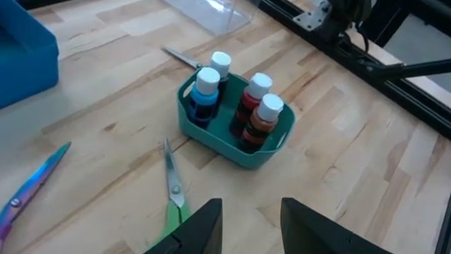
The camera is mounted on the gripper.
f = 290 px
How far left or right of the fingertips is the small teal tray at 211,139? Left by 1.2 inches.
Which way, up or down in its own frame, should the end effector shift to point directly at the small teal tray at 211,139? Down.
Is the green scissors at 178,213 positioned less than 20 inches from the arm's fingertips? Yes.
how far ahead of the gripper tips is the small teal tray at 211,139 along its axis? Approx. 10.4 inches.
